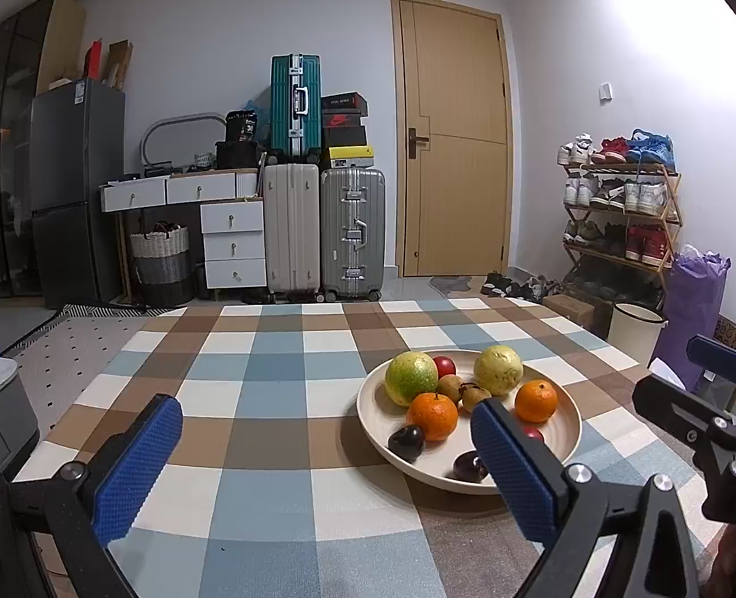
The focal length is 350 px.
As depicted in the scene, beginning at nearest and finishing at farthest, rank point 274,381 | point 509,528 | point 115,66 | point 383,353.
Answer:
point 509,528, point 274,381, point 383,353, point 115,66

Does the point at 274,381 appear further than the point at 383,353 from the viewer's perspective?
No

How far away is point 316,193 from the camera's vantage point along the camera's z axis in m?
1.738

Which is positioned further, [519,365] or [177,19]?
[177,19]

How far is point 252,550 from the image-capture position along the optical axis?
152 mm

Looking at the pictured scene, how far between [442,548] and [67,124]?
236.6 centimetres

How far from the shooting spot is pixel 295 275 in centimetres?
185.6

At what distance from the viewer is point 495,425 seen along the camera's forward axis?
0.095 meters

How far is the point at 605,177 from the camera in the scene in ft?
4.534

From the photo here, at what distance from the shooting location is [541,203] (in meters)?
2.217

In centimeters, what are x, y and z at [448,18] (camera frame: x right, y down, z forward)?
(69.3, -211.1, 194.5)

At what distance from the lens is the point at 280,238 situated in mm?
1779

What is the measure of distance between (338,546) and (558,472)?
15.2 cm

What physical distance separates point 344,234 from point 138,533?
1741 mm

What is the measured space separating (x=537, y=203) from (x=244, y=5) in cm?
252.9

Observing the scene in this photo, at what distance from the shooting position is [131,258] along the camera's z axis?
1757 millimetres

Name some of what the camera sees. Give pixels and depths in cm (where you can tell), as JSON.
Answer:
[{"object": "cream plate", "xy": [570, 440], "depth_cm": 22.7}, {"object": "purple bag", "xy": [691, 316]}]

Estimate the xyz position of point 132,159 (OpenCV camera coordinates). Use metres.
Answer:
(-1.583, -0.969, 1.833)
